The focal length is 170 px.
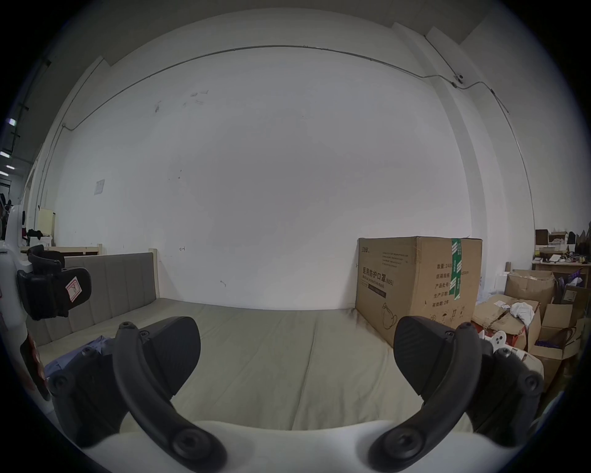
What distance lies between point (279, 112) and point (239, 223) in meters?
0.954

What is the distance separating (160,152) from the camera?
1.122 m

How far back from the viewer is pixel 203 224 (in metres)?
1.131

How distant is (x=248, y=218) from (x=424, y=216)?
1.414 m

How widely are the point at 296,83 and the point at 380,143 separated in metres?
0.941

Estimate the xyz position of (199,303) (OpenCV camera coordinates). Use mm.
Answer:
(-693, 487, 1089)

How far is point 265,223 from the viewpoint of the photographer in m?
1.156

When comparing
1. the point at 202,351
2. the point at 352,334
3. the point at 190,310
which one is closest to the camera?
the point at 202,351

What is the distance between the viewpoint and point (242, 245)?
1.142m

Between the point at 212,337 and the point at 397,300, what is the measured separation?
86.5 centimetres

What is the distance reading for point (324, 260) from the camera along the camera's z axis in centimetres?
116.8

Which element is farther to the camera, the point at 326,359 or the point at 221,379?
the point at 326,359

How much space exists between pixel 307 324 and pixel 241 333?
36.7 centimetres

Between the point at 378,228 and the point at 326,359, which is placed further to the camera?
the point at 378,228

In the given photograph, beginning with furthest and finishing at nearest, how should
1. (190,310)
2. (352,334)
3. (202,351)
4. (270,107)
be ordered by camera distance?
(270,107) > (190,310) > (352,334) > (202,351)

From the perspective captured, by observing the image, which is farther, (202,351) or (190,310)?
(190,310)

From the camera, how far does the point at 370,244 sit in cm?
100.0

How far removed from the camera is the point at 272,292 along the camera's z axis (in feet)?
3.742

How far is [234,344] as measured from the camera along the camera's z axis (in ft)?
2.123

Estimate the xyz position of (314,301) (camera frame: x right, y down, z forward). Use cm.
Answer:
(13.4, 44.7, 115.4)

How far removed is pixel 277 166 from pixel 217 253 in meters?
0.742

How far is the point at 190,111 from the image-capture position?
3.765 ft

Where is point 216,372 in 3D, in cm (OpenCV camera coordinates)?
(-27.2, 46.7, 44.2)
